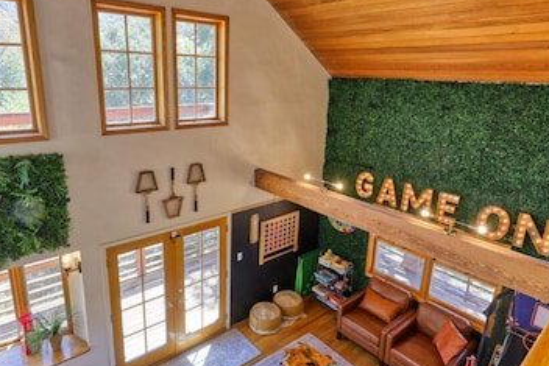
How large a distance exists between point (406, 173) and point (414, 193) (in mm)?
313

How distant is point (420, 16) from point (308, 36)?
1785mm

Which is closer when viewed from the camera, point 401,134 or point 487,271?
point 487,271

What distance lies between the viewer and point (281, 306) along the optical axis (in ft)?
20.7

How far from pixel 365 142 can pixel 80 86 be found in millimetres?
4089

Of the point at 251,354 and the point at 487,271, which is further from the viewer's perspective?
the point at 251,354

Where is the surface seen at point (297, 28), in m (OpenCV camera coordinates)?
(0.30, -2.16, 5.34)

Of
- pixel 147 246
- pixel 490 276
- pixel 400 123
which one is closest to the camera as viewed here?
pixel 490 276

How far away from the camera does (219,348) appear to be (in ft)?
18.4

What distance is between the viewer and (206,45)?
183 inches

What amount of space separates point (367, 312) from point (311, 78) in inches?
144

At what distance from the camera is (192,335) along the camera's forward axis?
5.60 meters

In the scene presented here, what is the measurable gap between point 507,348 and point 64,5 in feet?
17.9

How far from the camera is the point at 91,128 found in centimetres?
386

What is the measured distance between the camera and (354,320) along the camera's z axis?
19.0 feet

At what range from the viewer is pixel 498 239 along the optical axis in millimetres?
4851

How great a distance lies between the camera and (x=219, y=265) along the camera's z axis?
564 centimetres

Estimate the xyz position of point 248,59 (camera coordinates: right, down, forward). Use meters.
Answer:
(-0.35, -1.62, 5.00)

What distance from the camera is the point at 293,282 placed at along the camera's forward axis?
6.84 metres

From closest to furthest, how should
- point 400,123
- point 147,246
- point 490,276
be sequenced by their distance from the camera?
point 490,276 < point 147,246 < point 400,123

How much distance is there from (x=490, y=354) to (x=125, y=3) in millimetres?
5182

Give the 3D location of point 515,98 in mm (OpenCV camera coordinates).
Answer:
(2724, -967, 4510)
